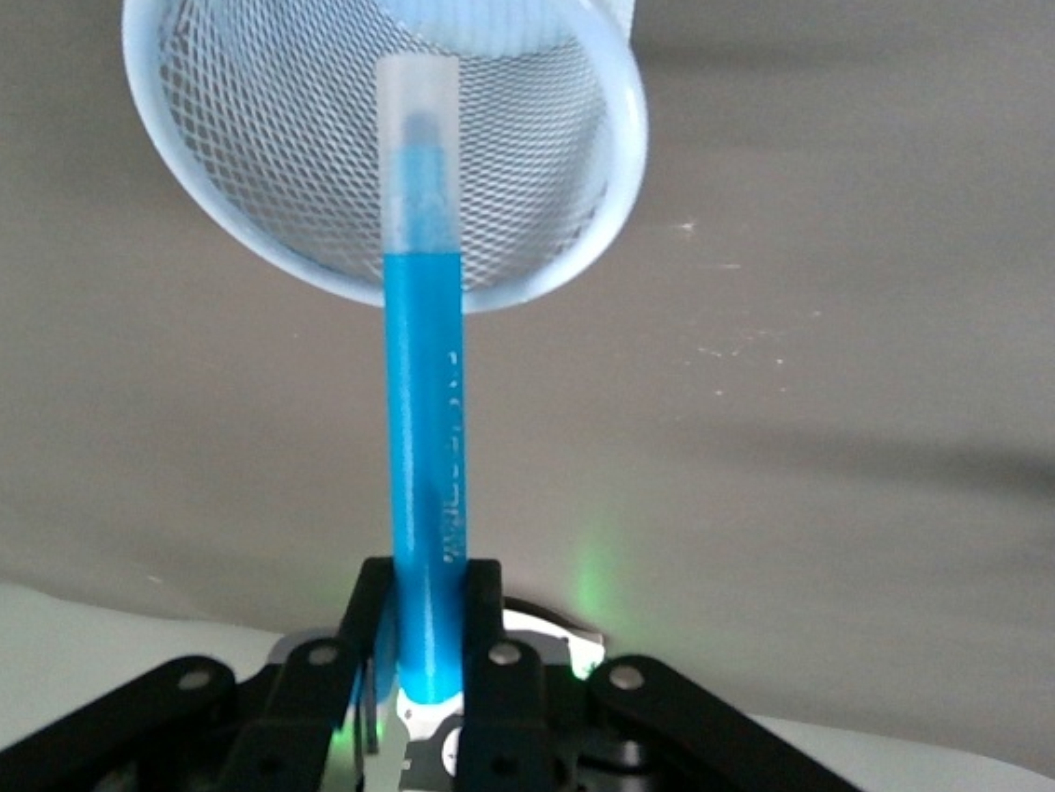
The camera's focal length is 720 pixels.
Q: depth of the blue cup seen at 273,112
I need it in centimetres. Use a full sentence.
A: The z-distance from the camera to the blue cup seen at 273,112 is 15.3 centimetres.
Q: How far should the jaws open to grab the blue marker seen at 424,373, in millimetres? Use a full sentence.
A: The estimated width of the blue marker seen at 424,373 is 15 millimetres.
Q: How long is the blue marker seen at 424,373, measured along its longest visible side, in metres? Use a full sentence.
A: Measured along its longest side, the blue marker seen at 424,373 is about 0.129 metres.
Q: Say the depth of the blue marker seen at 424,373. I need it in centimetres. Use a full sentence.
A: The camera sees the blue marker seen at 424,373 at a depth of 13.5 centimetres.
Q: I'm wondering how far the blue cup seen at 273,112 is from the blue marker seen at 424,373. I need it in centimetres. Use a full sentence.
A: The Euclidean distance from the blue marker seen at 424,373 to the blue cup seen at 273,112 measures 6.7 centimetres.
